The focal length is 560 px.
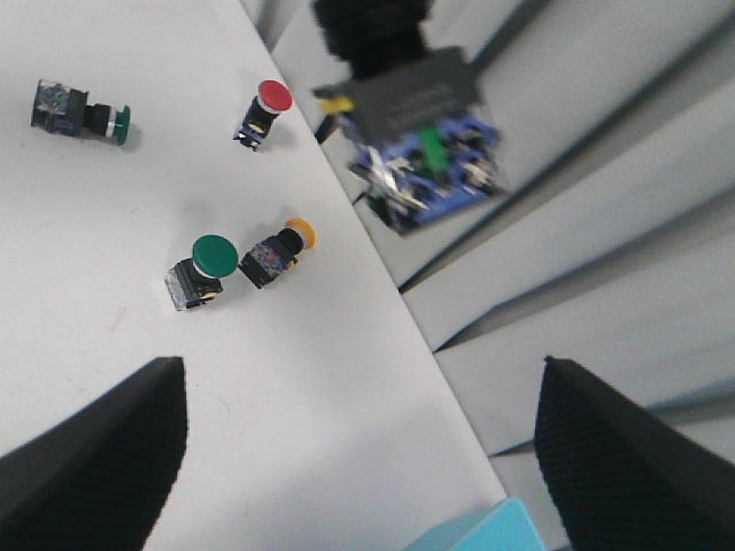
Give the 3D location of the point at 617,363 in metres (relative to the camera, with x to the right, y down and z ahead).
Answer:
(0.213, 0.085, 0.479)

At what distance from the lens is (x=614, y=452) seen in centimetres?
8.8

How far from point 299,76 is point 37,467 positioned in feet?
2.255

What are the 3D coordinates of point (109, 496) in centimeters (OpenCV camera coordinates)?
(-3.8, 3.5, 8.5)

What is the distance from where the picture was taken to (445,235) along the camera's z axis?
0.599 metres

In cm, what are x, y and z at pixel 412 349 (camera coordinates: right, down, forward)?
(5.6, 9.9, 64.4)

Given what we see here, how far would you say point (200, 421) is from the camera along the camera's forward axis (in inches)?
18.58

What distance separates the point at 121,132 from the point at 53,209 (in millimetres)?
95

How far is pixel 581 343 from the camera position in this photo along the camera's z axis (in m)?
0.500

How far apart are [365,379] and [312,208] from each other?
0.206m

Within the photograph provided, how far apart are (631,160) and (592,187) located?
37mm

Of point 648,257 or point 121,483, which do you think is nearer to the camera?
point 121,483

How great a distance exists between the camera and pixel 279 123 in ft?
2.255

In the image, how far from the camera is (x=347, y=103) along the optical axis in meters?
0.144

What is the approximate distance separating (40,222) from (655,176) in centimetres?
48.5

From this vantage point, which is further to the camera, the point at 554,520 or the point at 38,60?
the point at 554,520

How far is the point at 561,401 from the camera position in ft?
0.350

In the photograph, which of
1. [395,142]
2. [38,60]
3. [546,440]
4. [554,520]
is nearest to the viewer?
[546,440]

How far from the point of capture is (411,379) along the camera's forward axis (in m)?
0.622

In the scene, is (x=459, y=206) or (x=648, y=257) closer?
(x=459, y=206)

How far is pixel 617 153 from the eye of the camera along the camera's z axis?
1.459ft

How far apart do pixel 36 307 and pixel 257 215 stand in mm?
231

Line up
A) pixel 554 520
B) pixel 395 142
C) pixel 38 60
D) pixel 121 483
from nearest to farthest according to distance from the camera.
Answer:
pixel 121 483 → pixel 395 142 → pixel 38 60 → pixel 554 520
